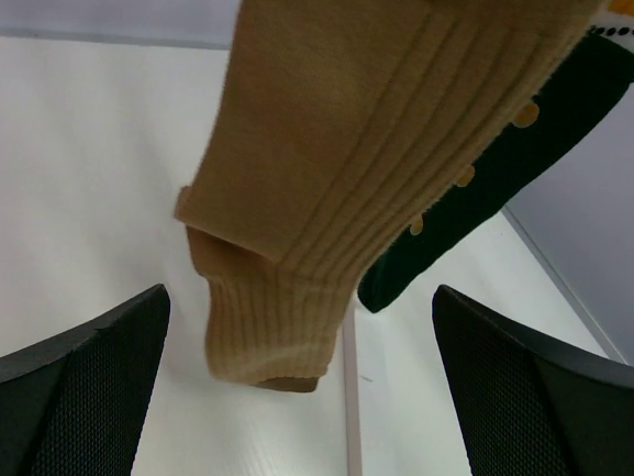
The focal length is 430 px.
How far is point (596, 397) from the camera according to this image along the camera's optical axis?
6.8 cm

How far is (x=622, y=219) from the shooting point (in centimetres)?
58.4

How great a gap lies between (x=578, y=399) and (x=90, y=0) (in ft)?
1.768

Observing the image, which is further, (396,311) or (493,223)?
(493,223)

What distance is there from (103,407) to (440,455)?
13.05 inches

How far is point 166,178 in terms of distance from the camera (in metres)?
0.394

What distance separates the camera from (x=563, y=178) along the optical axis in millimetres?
633

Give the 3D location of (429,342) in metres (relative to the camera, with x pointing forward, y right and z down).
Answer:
(0.419, 0.109, 0.102)

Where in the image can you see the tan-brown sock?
(331, 179)

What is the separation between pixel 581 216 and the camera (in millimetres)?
623

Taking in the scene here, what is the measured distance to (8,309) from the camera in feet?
0.919

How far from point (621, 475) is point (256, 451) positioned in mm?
273

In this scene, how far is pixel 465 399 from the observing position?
12.3 centimetres

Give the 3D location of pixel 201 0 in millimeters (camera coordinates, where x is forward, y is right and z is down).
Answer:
(502, -135, -277)

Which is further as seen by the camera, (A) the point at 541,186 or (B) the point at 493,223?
(A) the point at 541,186

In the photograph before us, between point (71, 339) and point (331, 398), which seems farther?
point (331, 398)

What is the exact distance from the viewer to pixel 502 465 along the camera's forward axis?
0.099m

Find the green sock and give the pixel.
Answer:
[485,179]

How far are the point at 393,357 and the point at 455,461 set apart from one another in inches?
3.84
